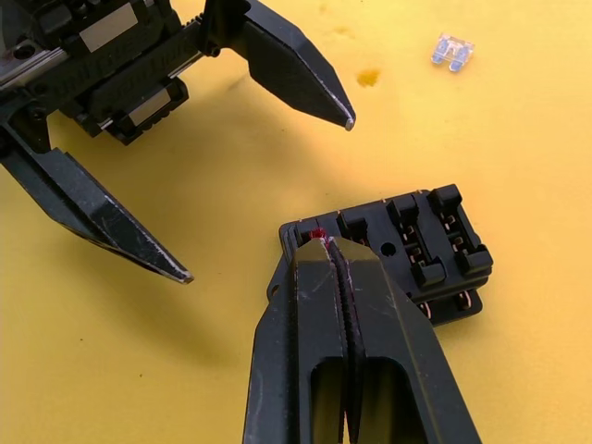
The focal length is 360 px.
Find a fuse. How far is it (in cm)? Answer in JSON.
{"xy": [453, 50], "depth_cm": 18.8}
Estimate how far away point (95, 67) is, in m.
0.120
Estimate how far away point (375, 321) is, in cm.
6.4
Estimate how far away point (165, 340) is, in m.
0.132
